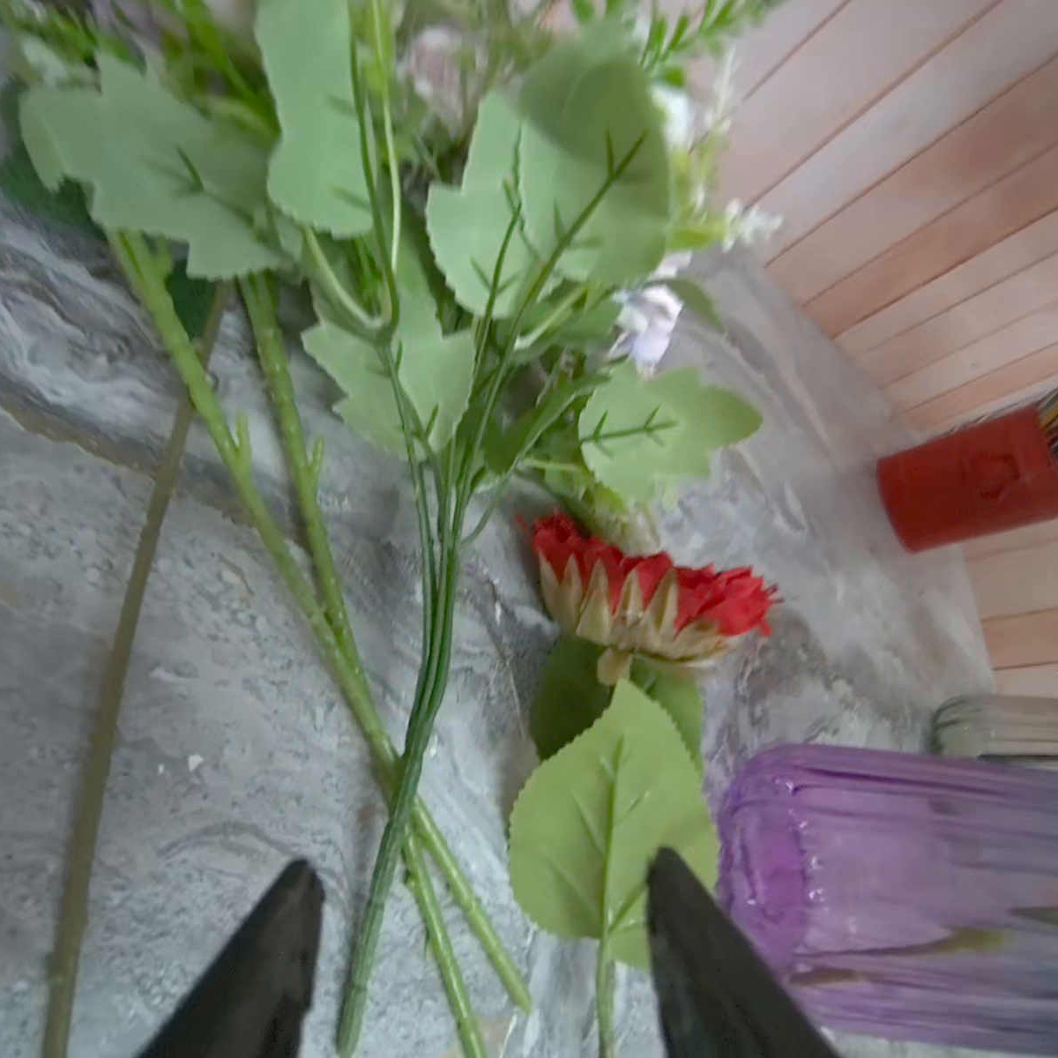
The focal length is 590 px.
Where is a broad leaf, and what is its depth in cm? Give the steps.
Position in the image: (170, 170)
Endpoints: (125, 229), (195, 109)
Size in pixels = sqrt((195 - 125)^2 + (229 - 109)^2) = 139 px
Real size: about 3.2 cm
Distance = focal length * real size / size in pixels = 590 * 3.2 / 139 = 13.6 cm
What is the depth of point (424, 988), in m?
0.17
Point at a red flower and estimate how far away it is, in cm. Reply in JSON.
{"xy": [651, 607], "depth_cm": 19.5}
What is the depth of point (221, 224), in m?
0.14
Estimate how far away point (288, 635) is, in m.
0.17
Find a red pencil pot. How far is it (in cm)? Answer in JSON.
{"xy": [981, 482], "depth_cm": 48.9}
